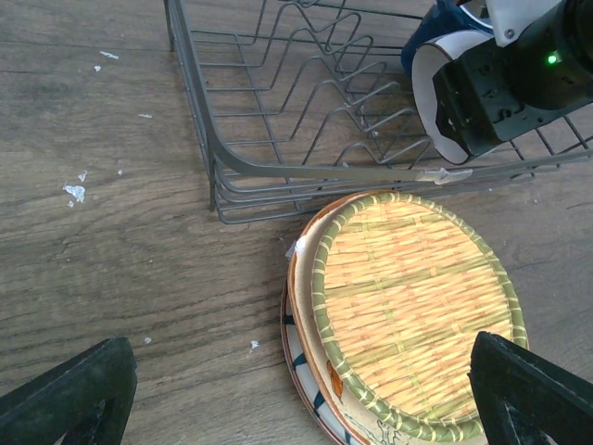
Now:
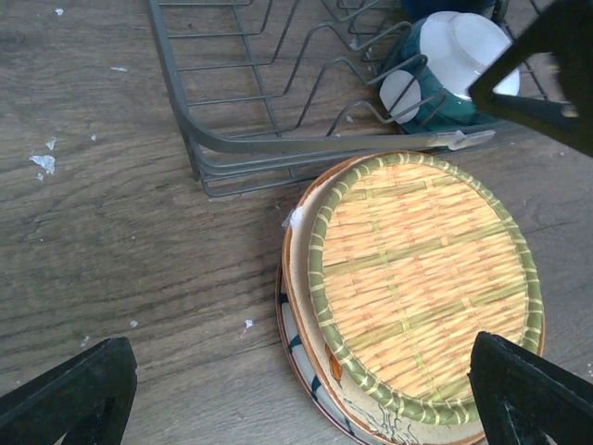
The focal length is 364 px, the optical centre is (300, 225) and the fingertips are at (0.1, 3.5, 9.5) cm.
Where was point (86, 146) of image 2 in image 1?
[113, 179]
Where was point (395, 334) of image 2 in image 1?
[391, 355]
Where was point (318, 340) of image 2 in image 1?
[320, 358]
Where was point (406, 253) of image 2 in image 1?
[399, 281]
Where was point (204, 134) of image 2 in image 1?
[230, 155]
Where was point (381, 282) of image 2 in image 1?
[377, 306]
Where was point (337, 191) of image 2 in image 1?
[337, 223]
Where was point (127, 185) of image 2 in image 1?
[147, 214]
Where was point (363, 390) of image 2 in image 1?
[363, 405]
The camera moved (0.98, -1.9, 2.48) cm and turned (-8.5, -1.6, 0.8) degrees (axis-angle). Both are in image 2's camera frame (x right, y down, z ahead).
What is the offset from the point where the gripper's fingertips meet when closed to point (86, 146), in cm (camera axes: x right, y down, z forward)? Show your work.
Same point in image 1: (113, 179)
Lens distortion: small
Corrected for the turn = (113, 179) rotated by (8.5, 1.6, -0.8) degrees = (119, 126)
Shift in x = 119 - 86 = 33 px
Pixels from centre = 119 - 300 = -181 px
Depth = (focal length * move right - pixels from centre * move ahead) / shift = (364 * 0.98 - (-181) * 2.48) / 33 = (356.72 - (-448.88)) / 33 = 805.6 / 33 = 24.4 cm
Right of the camera ~ -14.5 cm
Down from the camera ~ -5.4 cm
From the fingertips = (right, down, depth) - fingertips = (-14.5, -5.4, 24.4) - (0.1, 3.5, 9.5) = (-14.6, -8.9, 14.9) cm
Would the fingertips close on that exact spot? no
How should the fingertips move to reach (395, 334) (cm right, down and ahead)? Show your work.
Same point in image 1: (391, 355)
Lens distortion: small
Corrected for the turn = (391, 355) rotated by (8.5, 1.6, -0.8) degrees = (399, 296)
Shift in y = 296 - 334 = -38 px
Pixels from centre = 296 - 225 = 71 px
Depth = (focal length * move down - pixels from centre * move ahead) / shift = (364 * (-1.9) - 71 * 2.48) / (-38) = (-691.6 - 176.08) / (-38) = -867.68 / (-38) = 22.8 cm
Right of the camera = (x - centre x) * depth / focal length = (395 - 300) * 22.8 / 364 = 6.0 cm
Down from the camera = (y - centre y) * depth / focal length = (334 - 225) * 22.8 / 364 = 6.8 cm
From the fingertips = (right, down, depth) - fingertips = (6.0, 6.8, 22.8) - (0.1, 3.5, 9.5) = (5.9, 3.3, 13.3) cm
Would the fingertips close on that exact spot? no
